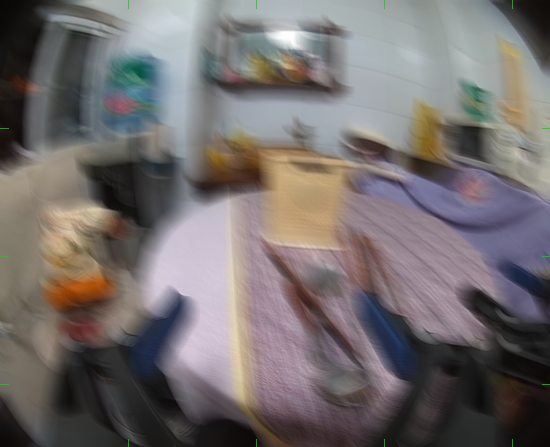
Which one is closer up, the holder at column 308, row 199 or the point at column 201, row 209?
The holder at column 308, row 199.
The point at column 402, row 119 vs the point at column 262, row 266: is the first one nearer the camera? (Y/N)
N.
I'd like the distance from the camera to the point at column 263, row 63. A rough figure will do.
About 98 cm.
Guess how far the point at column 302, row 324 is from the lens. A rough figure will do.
About 22 cm.
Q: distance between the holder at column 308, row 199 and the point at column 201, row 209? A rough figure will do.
About 31 cm.
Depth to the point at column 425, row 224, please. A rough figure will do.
About 49 cm.
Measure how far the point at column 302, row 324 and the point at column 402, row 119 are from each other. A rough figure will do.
About 153 cm.
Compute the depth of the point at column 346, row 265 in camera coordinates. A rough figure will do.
About 32 cm.
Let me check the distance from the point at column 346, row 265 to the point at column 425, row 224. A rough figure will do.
About 36 cm.
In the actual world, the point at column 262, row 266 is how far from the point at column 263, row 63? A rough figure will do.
About 127 cm.
